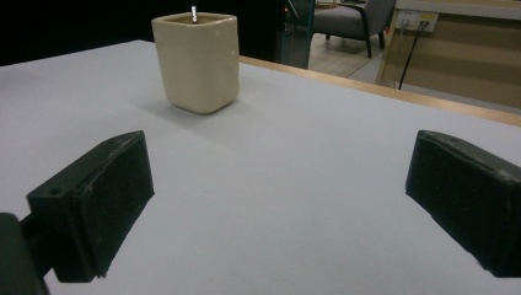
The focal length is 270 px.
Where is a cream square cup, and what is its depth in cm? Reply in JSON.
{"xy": [195, 46], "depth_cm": 28.9}
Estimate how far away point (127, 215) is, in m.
0.075
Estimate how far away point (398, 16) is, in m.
1.337
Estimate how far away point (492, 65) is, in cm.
121.3
